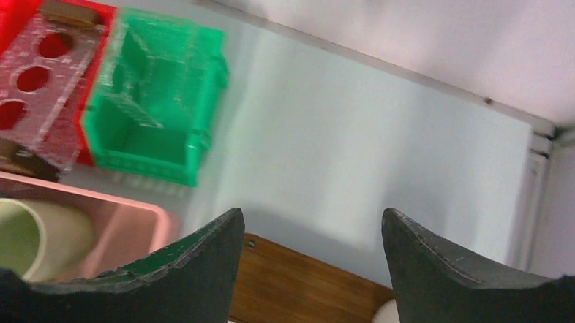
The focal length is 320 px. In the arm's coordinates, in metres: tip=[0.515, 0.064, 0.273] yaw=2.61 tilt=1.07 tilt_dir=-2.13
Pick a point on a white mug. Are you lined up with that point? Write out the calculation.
White mug: at (46, 228)
Spot straight below the gripper: (299, 226)
Offset right in the picture: about -0.243 m
Offset up in the picture: about -0.006 m
Picture right, in the arm's axes = (cos(yaw), sin(yaw)) = (cos(2.61), sin(2.61)) = (-0.862, 0.507)
Picture up, in the arm's axes = (-sin(yaw), cos(yaw)) = (-0.507, -0.862)
Move = offset right * picture right + offset up * picture up = -0.243 * (-0.862, 0.507) + (-0.006) * (-0.507, -0.862) = (0.213, -0.118) m
New position = tip + move = (0.515, 0.064) + (0.213, -0.118) = (0.728, -0.054) m
Distance to move = sqrt(0.213^2 + (-0.118)^2) = 0.244 m
Lined up (within 0.02 m)? 0.244 >= 0.02, so no
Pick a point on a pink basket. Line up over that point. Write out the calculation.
Pink basket: at (136, 228)
Spot straight below the gripper: (299, 226)
Offset right in the picture: about -0.203 m
Offset up in the picture: about -0.004 m
Picture right, in the arm's axes = (cos(yaw), sin(yaw)) = (cos(2.61), sin(2.61)) = (-0.862, 0.507)
Picture up, in the arm's axes = (-sin(yaw), cos(yaw)) = (-0.507, -0.862)
Move = offset right * picture right + offset up * picture up = -0.203 * (-0.862, 0.507) + (-0.004) * (-0.507, -0.862) = (0.177, -0.099) m
New position = tip + move = (0.515, 0.064) + (0.177, -0.099) = (0.692, -0.035) m
Distance to move = sqrt(0.177^2 + (-0.099)^2) = 0.203 m
Already lined up (within 0.02 m)? 0.203 >= 0.02, so no
